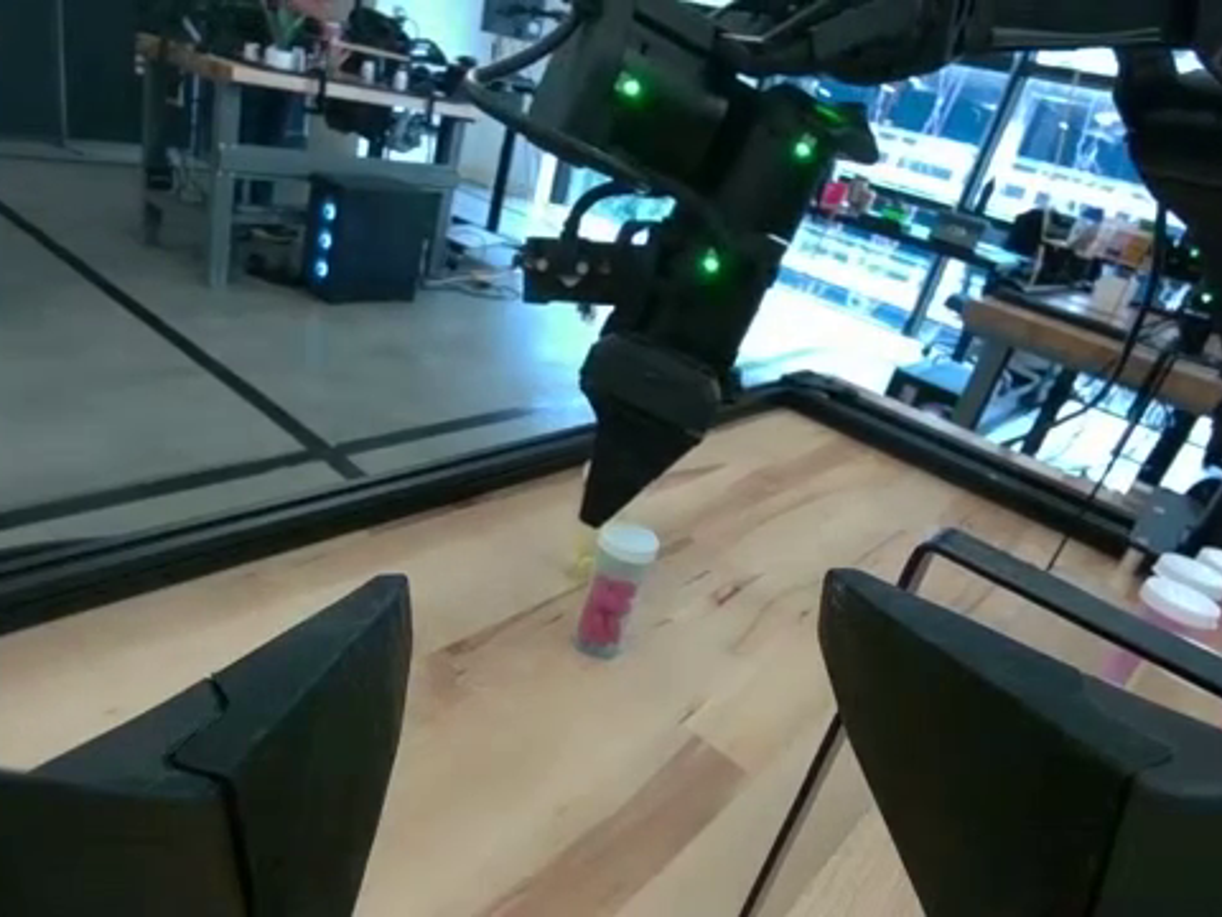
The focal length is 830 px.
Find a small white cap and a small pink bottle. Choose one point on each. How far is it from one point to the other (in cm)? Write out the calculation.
Small white cap: pixel (630, 543), depth ≈ 37.1 cm
Small pink bottle: pixel (1174, 607), depth ≈ 36.3 cm
Offset across the image ≈ 24.4 cm
Depth offset = 37.1 − 36.3 = 0.8 cm
Distance = √(offset across the image² + depth offset²) = √(24.4² + 0.8²) = 24.4 cm
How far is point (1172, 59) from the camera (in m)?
0.421
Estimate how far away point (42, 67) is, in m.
3.519
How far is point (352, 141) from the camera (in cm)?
348.1
